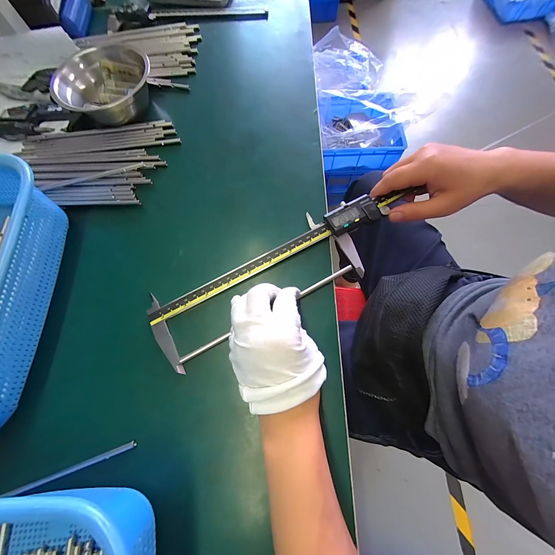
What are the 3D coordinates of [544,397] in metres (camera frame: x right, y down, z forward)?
(0.165, 0.074, 0.151)

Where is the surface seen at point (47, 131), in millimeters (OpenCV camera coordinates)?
(-316, -201, 336)

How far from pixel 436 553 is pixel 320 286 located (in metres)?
1.00

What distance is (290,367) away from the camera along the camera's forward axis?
18.5 centimetres

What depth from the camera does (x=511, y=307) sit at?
205mm

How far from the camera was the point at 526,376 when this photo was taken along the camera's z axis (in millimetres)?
164

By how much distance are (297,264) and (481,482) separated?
29.3cm

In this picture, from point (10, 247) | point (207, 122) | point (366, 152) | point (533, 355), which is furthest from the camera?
point (366, 152)

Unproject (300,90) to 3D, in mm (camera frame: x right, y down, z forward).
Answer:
(34, -273, 357)

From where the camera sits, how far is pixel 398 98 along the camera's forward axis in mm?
858

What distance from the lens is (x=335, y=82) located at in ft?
3.85

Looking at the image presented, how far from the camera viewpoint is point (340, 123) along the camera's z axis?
0.97 m

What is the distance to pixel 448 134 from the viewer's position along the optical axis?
1282 millimetres

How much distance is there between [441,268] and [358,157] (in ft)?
2.14

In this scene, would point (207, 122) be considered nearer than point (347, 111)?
Yes

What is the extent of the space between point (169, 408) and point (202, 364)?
0.160 feet

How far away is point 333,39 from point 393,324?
1.49m

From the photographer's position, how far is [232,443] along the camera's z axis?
222 mm

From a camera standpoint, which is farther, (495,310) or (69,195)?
(69,195)

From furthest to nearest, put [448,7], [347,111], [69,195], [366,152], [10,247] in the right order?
[448,7]
[347,111]
[366,152]
[69,195]
[10,247]

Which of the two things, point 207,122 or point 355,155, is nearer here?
point 207,122

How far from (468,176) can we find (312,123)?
0.20 m

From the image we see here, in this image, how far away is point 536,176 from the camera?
0.810 ft
